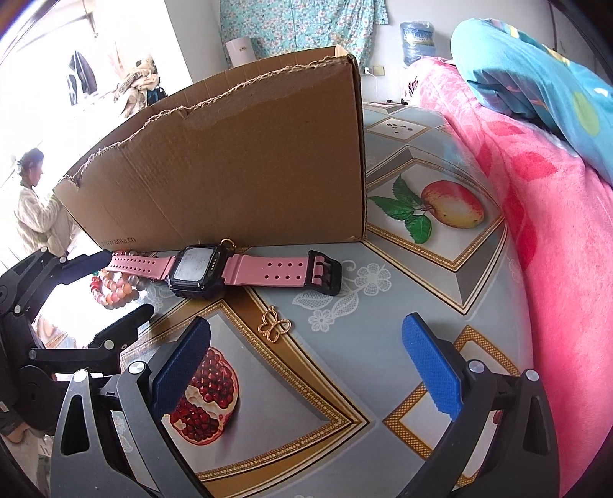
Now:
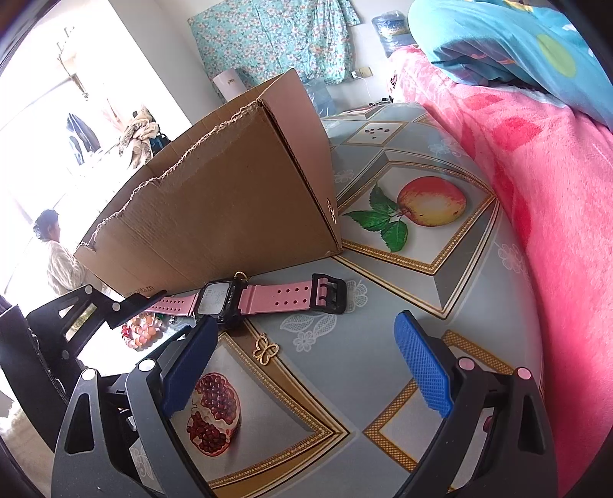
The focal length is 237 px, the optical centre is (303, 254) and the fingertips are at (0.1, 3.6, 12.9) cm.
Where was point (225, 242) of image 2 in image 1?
[241, 200]
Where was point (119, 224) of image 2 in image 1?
[117, 157]
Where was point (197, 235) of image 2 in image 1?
[211, 185]
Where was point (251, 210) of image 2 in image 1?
[288, 170]
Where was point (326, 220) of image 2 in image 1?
[364, 197]
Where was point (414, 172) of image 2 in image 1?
[437, 174]
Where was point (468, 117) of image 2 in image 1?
[489, 139]
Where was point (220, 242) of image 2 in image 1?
[236, 199]
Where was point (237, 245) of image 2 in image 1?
[253, 206]
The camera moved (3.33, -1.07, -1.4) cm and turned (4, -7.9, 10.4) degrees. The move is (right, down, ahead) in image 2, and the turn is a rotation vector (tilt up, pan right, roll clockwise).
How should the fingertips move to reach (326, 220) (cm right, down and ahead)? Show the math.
Match in image 1: (364, 197)
Lens distortion: small
Corrected for the turn = (364, 197) rotated by (-4, 7.9, -10.4) degrees = (389, 199)
Parallax in x = 389 − 326 = 63 px
Pixels from centre = 389 − 303 = 86 px
Depth = (focal length × move right − pixels from centre × move ahead) ÷ parallax = (237 × 3.33 − 86 × (-1.4)) ÷ 63 = (789.21 − (-120.4)) ÷ 63 = 909.61 ÷ 63 = 14.4 cm
Right of the camera = (x − centre x) × depth ÷ focal length = (326 − 303) × 14.4 ÷ 237 = 1.4 cm
Down from the camera = (y − centre y) × depth ÷ focal length = (220 − 254) × 14.4 ÷ 237 = -2.1 cm
Offset = (right, down, depth) − fingertips = (1.4, -2.1, 14.4) − (0.1, 3.6, 12.9) = (1.3, -5.7, 1.5) cm
Would closing now pinch that exact spot? no
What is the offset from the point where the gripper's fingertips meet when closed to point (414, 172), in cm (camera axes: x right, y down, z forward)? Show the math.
Match in image 1: (437, 174)
Lens distortion: too large to triangulate
Depth ≈ 18.2 cm
Right of the camera ≈ 9.7 cm
Down from the camera ≈ -7.2 cm
Offset = (right, down, depth) − fingertips = (9.7, -7.2, 18.2) − (0.1, 3.6, 12.9) = (9.6, -10.8, 5.3) cm
Would closing now pinch that exact spot? no
